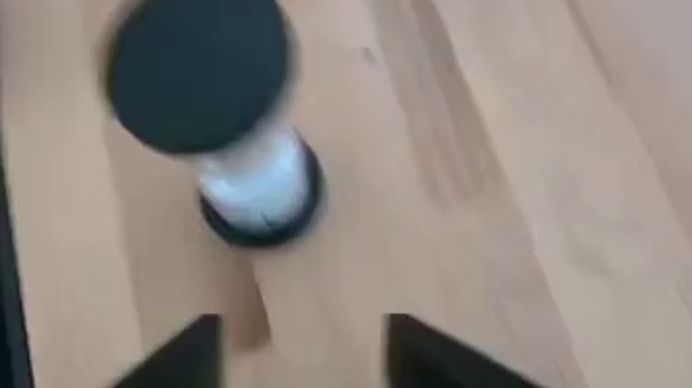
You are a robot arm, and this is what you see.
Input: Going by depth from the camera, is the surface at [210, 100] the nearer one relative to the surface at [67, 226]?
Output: yes
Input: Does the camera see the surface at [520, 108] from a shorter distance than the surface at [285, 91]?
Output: no
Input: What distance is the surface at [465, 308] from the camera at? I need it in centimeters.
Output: The depth is 22.2 centimetres.
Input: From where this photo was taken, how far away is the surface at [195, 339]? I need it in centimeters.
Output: Depth: 9.0 centimetres.
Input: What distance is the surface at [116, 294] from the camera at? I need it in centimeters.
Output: Roughly 22.8 centimetres from the viewpoint.
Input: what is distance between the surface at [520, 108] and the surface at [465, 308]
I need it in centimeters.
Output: It comes to 7.5 centimetres.
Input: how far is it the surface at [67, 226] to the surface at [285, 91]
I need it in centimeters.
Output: I'd say 13.7 centimetres.
